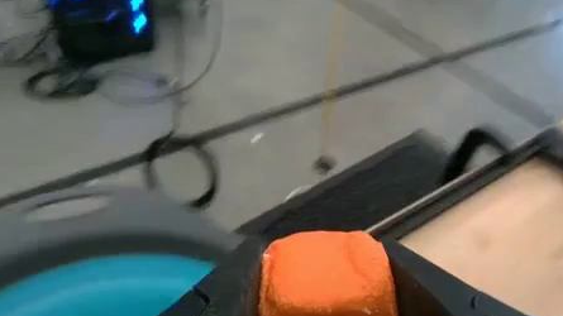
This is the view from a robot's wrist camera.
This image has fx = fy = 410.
[request] Does pixel (485, 216) appear closer to the camera than pixel (27, 73) in this picture? Answer yes or no.
[reply] yes
[request] Please tell me the depth of pixel (47, 271) as seen from the camera. Measure in cm.
[reply] Pixel (47, 271) has a depth from the camera of 17 centimetres.
[request] Tell me the distance from the viewpoint to pixel (443, 259). Measure in cm.
[reply] In camera coordinates, pixel (443, 259) has a depth of 45 centimetres.
[request] Camera distance of pixel (25, 170)? Measure in cm.
[reply] Pixel (25, 170) has a depth from the camera of 160 centimetres.
[request] Depth to pixel (419, 20), please. Measure in cm.
[reply] The camera is separated from pixel (419, 20) by 315 centimetres.
[request] If you stretched a string from pixel (443, 259) straight to pixel (419, 20), how long would it be? Measure in cm.
[reply] Pixel (443, 259) and pixel (419, 20) sit about 306 centimetres from each other.
